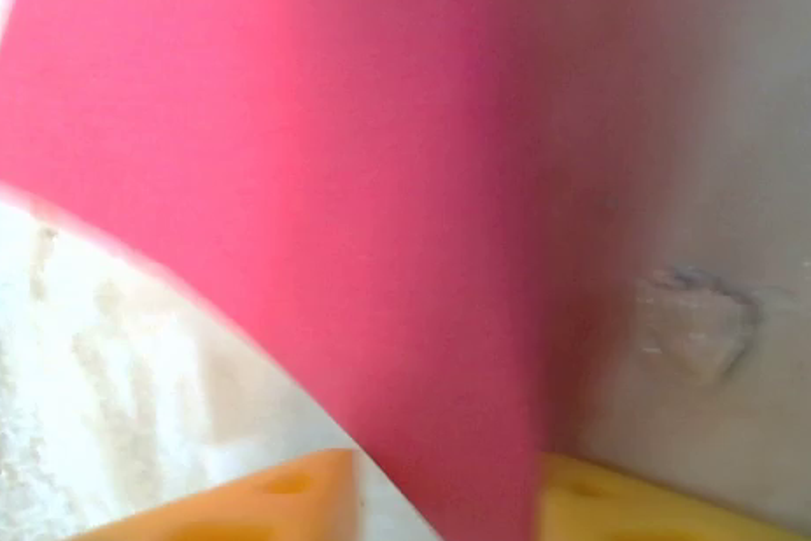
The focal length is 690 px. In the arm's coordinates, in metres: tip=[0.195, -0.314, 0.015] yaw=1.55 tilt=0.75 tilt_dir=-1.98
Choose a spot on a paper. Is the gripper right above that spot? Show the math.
Paper: pixel (295, 105)
Going straight down, the gripper lands at: (476, 465)
Error right in the picture ≈ -0.041 m
Error up in the picture ≈ 0.050 m
Picture right, in the arm's axes = (cos(yaw), sin(yaw)) = (cos(1.55), sin(1.55)) = (0.021, 1.000)
Picture up, in the arm's axes = (-sin(yaw), cos(yaw)) = (-1.000, 0.021)
Move = error right × picture right + error up × picture up = -0.041 × (0.021, 1.000) + 0.050 × (-1.000, 0.021) = (-0.051, -0.040) m
Goal = tip + move = (0.195, -0.314) + (-0.051, -0.040) = (0.144, -0.354) m
Length of the move = √((-0.051)² + (-0.040)²) = 0.065 m
Lined up (within 0.02 m)? 0.065 ≥ 0.02, so no
